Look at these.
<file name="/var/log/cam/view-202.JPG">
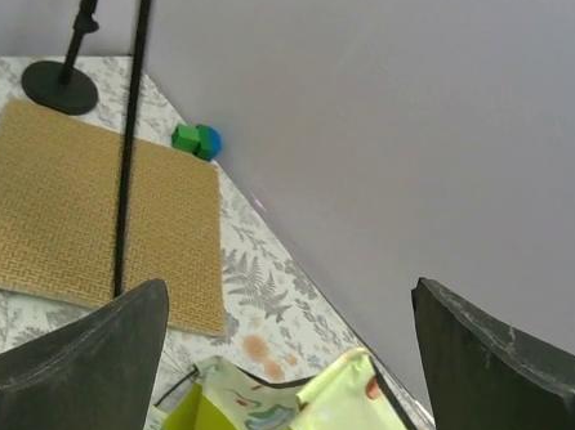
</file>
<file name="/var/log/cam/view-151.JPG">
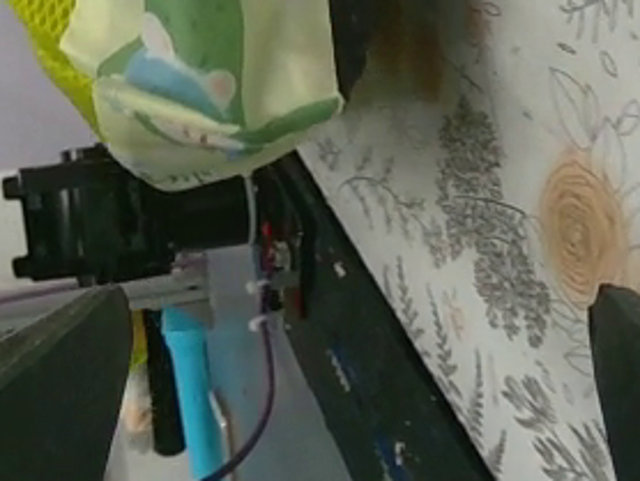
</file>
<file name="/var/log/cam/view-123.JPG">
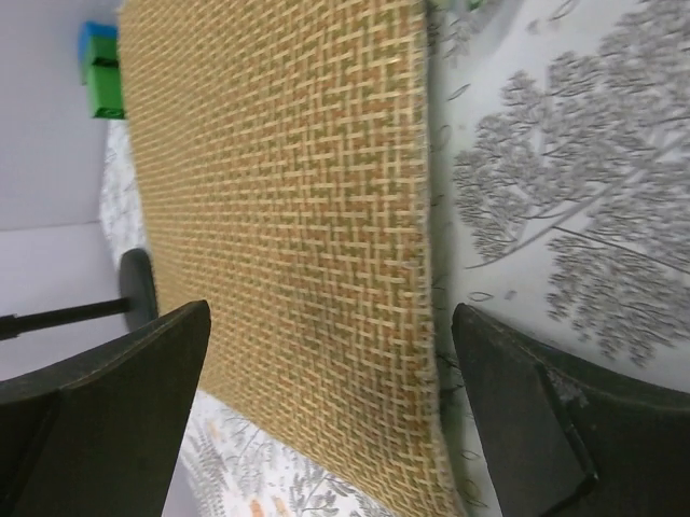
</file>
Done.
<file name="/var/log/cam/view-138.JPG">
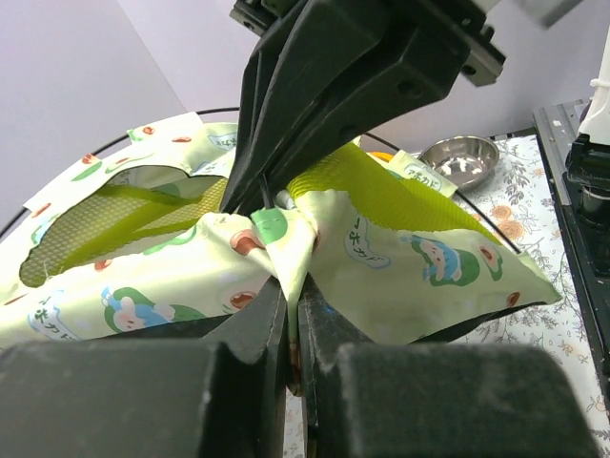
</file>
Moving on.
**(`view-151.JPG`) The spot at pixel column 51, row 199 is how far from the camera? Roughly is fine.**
Looks like 52 centimeters.

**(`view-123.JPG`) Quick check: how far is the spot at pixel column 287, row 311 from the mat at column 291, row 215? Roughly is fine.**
roughly 5 centimeters

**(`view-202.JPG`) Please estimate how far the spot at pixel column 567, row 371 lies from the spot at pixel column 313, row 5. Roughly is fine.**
approx 75 centimeters

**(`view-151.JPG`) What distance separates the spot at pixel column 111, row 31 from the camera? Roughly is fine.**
It's roughly 21 centimeters from the lens.

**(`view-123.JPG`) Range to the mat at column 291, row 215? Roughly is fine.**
19 centimeters from the camera.

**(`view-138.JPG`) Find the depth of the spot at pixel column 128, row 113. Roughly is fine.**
I'd estimate 78 centimeters.

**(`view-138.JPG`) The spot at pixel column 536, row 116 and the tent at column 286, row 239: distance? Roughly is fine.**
Roughly 77 centimeters.

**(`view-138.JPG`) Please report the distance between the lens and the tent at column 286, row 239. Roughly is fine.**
It's roughly 12 centimeters from the lens.

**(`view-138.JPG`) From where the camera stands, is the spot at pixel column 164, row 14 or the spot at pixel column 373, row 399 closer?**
The spot at pixel column 373, row 399 is nearer the lens.

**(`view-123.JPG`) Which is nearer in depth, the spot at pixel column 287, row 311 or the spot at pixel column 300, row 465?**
the spot at pixel column 287, row 311

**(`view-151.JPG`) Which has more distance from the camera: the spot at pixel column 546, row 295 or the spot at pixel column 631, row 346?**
The spot at pixel column 546, row 295 is the more distant one.

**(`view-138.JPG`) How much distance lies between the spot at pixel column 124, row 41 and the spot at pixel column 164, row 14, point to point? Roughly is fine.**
Somewhere around 11 centimeters.

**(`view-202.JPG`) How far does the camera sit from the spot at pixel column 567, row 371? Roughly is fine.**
The camera is 8 centimeters from the spot at pixel column 567, row 371.

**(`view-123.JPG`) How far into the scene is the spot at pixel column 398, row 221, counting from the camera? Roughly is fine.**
15 centimeters, roughly.

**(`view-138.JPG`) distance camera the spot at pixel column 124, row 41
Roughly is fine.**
It's about 79 centimeters away.

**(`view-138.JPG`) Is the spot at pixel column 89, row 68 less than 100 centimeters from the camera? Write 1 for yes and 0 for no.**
1

